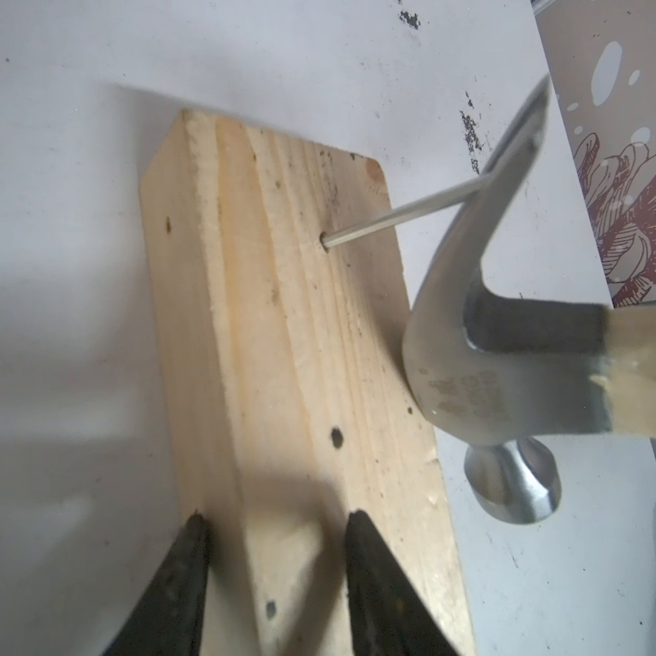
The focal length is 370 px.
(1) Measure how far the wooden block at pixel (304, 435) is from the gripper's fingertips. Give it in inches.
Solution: About 0.9 inches.
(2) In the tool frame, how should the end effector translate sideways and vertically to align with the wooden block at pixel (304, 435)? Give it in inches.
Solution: 0.3 inches to the right, 0.8 inches up.
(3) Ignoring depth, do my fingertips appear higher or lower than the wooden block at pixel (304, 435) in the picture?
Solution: Lower.
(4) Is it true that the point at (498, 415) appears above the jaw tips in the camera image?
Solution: Yes.
